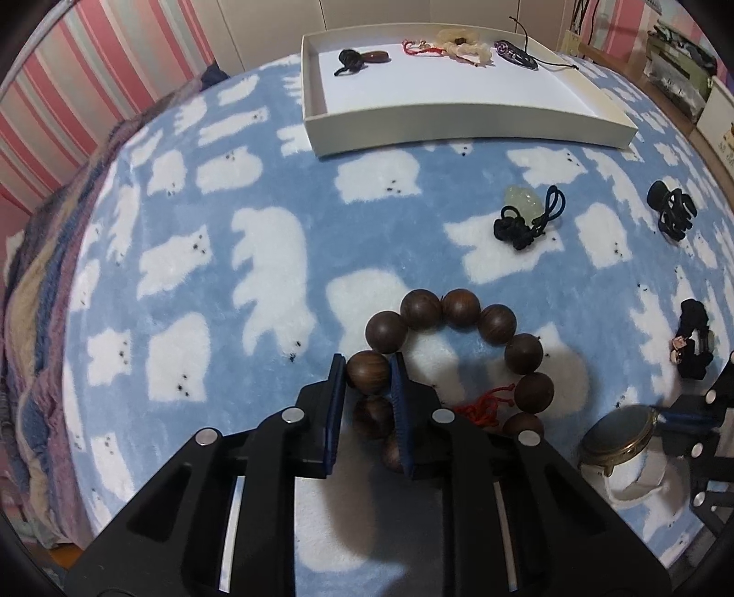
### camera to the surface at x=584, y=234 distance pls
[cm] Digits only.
15.9

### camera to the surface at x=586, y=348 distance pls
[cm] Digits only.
13.2

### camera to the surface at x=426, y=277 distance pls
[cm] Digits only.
15.7

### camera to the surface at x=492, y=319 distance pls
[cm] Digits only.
13.2

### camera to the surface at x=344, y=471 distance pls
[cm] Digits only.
12.3

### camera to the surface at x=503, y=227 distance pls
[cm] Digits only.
15.6

